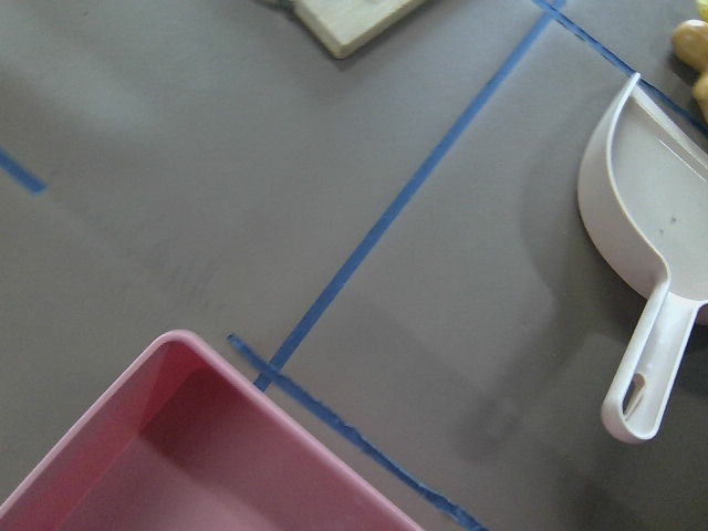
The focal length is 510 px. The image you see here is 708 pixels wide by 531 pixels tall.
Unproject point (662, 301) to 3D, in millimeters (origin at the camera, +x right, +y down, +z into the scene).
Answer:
(225, 24, 376)

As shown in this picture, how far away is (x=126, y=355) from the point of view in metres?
0.350

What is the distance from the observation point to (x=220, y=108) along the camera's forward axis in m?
0.396

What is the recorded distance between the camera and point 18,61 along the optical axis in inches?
14.80

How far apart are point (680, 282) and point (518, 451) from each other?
207 millimetres

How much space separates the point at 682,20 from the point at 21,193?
603 millimetres

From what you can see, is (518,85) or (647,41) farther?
(647,41)

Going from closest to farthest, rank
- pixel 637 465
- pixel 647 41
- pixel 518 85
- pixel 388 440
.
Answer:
1. pixel 388 440
2. pixel 637 465
3. pixel 518 85
4. pixel 647 41

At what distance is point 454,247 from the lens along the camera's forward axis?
408 mm

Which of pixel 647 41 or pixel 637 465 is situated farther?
pixel 647 41

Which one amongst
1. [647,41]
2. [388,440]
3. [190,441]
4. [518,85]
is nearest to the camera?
[190,441]

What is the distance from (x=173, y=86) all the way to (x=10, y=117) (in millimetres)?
115

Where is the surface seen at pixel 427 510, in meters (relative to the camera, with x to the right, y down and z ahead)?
(0.051, 0.170, 0.361)

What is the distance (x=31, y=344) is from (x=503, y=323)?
1.104 feet

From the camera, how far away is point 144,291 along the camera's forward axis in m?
0.359

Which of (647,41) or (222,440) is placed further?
(647,41)

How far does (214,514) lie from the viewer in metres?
0.336

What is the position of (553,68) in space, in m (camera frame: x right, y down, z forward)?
(0.178, -0.180, 0.461)

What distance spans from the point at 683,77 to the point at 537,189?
203mm

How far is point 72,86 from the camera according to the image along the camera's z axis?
379mm

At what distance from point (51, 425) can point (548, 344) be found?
35.9 cm

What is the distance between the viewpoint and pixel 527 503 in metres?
0.375

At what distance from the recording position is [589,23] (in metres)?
0.478
